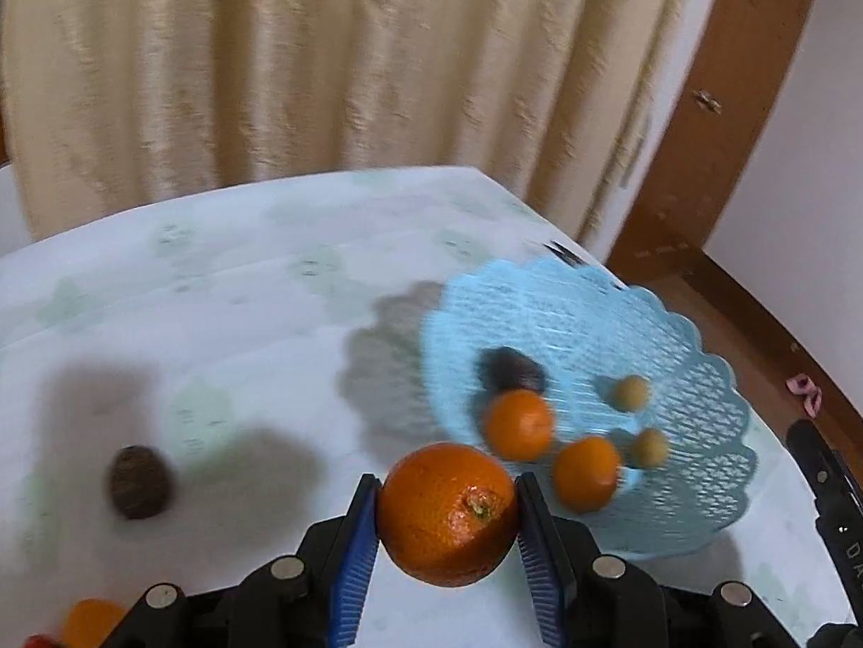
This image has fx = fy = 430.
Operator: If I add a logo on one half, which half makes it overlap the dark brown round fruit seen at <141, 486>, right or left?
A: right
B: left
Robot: B
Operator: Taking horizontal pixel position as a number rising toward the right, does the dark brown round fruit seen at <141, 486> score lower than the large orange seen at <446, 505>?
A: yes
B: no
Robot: A
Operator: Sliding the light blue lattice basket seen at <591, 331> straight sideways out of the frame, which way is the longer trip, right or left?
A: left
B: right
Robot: A
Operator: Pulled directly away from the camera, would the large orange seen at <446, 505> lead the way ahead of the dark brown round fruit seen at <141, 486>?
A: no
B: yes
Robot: A
